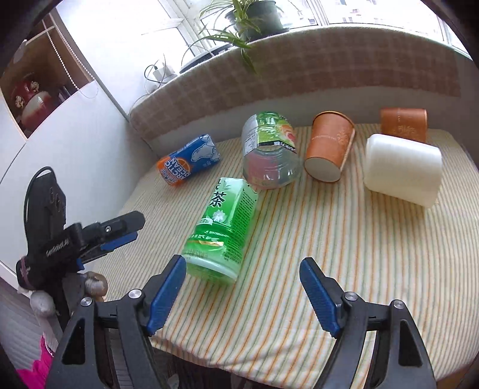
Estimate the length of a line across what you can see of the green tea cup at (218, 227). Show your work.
Actual size ≈ 6.1 cm
Opposite edges: (198, 221), (249, 236)
Apparent size = √((249 − 198)² + (236 − 221)²) = 53 px
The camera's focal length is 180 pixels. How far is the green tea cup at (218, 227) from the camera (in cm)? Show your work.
Depth = focal length × actual size ÷ apparent size = 180 × 6.1 ÷ 53 = 20.7 cm
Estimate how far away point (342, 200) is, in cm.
20.7
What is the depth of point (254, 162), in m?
0.226
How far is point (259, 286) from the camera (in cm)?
18.8
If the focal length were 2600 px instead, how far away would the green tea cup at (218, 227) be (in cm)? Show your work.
Depth = focal length × actual size ÷ apparent size = 2600 × 6.1 ÷ 53 = 299.2 cm
